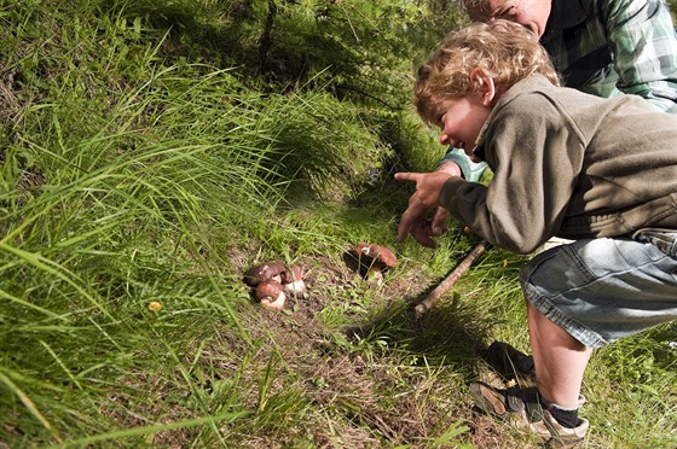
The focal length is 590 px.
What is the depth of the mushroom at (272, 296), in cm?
250.2
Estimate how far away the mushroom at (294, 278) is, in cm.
272.3
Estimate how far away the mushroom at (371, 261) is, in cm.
295.0
